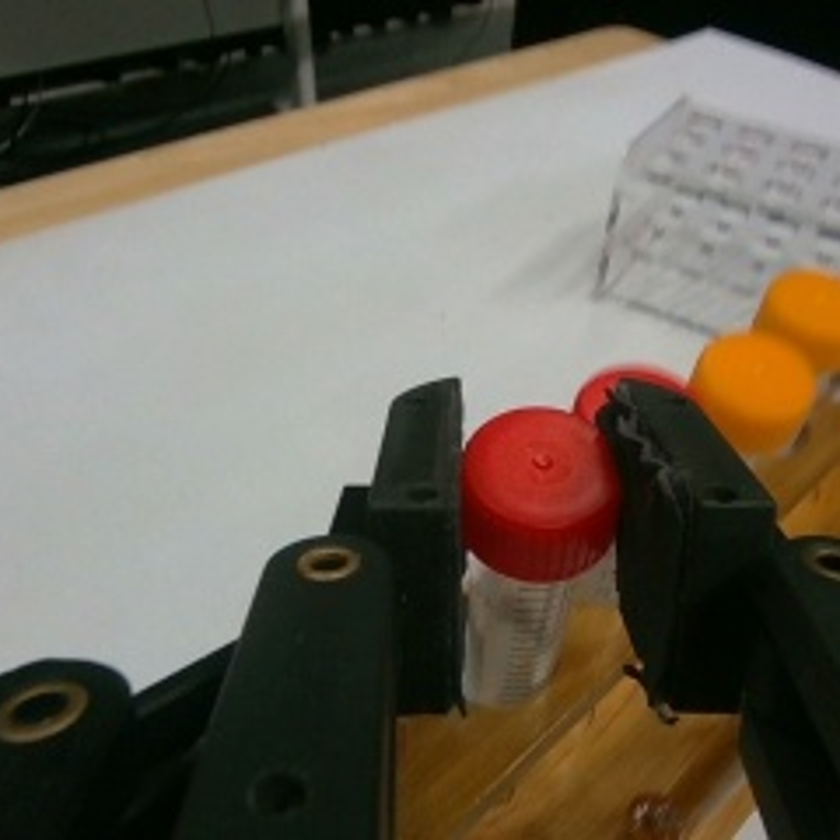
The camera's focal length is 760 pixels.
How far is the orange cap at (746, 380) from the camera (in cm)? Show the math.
Real span ≈ 2.1 cm
Edge pixels: (709, 343), (796, 430)
Span in pixels = √((796 − 709)² + (430 − 343)²) = 123 px
Distance = focal length × real span / span in pixels = 760 × 2.1 / 123 = 13.0 cm
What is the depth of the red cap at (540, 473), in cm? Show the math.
Real span ≈ 2.3 cm
Edge pixels: (540, 407), (540, 582)
Span in pixels = 582 − 407 = 175 px
Distance = focal length × real span / span in pixels = 760 × 2.3 / 175 = 10.0 cm
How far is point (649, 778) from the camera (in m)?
0.190
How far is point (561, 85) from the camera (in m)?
0.565
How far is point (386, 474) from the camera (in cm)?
8.1
